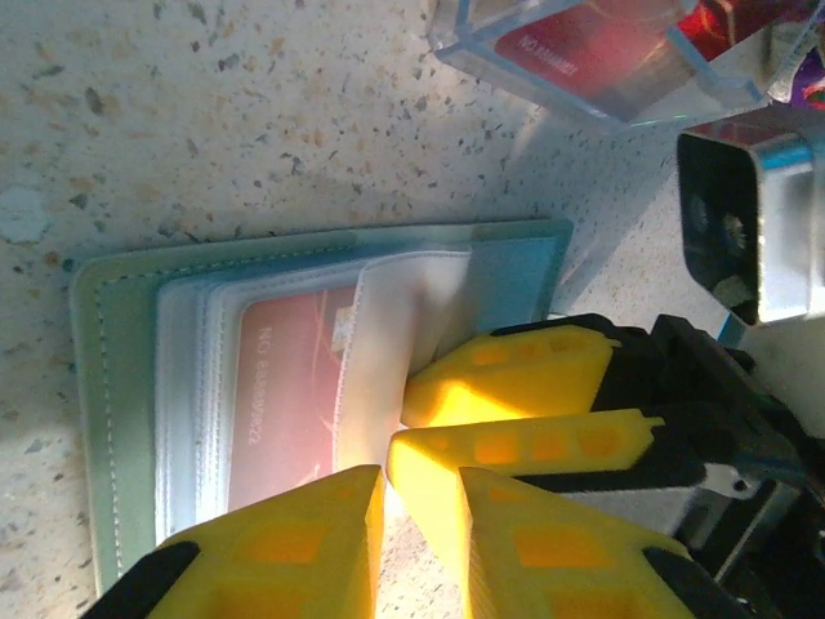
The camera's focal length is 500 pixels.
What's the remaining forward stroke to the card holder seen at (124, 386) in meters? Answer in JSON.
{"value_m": 0.007}
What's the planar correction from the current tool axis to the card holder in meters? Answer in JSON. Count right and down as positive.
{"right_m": -0.055, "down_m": -0.018}
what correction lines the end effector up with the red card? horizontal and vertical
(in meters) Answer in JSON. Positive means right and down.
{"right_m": -0.028, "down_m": -0.005}
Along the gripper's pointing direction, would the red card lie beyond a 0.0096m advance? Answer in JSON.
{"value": true}
